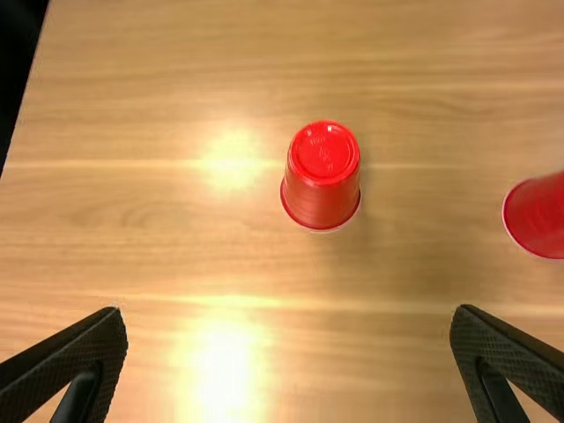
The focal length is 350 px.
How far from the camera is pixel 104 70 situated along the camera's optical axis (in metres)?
0.47

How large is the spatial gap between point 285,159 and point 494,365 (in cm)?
36.9

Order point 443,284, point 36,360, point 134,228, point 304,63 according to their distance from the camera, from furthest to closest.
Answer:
point 304,63 → point 134,228 → point 443,284 → point 36,360

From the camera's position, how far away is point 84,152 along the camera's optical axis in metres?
0.44

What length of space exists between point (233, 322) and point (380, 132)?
28.2cm

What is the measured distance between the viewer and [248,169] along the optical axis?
0.42m

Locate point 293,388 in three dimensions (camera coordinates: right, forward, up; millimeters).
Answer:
(9, 355, -185)

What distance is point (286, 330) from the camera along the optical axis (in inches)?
14.58

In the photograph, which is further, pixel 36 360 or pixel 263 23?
pixel 263 23

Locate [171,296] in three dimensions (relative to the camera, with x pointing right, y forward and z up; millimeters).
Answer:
(-128, 387, -98)

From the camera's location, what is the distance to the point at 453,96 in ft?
1.41

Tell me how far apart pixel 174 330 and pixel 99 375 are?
0.33 m

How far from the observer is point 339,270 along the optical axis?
384 mm

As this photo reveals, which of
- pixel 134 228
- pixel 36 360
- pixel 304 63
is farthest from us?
pixel 304 63

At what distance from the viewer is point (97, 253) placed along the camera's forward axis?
405mm

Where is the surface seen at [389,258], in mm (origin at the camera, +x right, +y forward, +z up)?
(116, 384, -54)

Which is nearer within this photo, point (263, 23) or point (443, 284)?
point (443, 284)

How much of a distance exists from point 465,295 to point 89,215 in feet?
1.46

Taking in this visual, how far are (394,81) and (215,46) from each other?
0.802 ft

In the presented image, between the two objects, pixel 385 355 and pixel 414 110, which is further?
pixel 414 110

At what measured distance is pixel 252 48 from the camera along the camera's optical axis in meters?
0.47

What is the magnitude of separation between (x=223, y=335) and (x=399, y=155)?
0.951 feet

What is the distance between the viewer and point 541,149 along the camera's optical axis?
40.5cm
